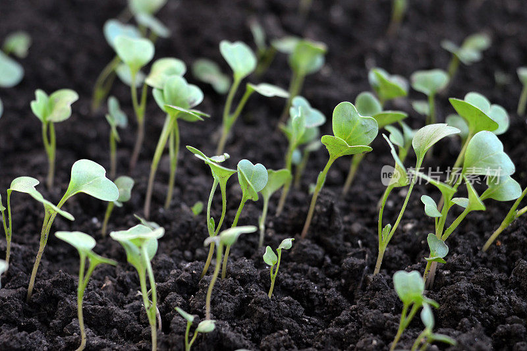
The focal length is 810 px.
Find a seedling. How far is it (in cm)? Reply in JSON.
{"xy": [402, 178], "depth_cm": 23.2}
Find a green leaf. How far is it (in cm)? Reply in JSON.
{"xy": [35, 193], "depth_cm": 23.0}
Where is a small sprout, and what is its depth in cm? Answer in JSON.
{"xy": [176, 112], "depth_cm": 26.3}
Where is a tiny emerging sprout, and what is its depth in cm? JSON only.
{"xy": [78, 184], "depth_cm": 24.2}
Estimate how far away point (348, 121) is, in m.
0.24
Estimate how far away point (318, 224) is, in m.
0.28
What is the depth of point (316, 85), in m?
0.36
